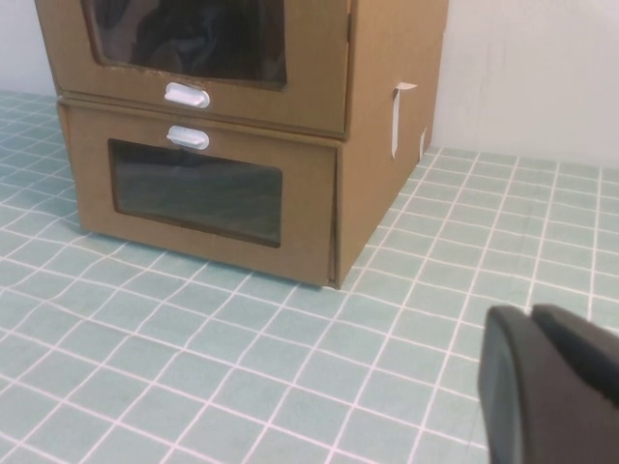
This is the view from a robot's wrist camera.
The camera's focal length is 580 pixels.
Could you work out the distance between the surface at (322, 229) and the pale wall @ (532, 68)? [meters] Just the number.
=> 0.388
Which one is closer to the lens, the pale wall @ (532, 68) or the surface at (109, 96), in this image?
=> surface at (109, 96)
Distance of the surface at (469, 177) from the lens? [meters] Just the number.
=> 0.722
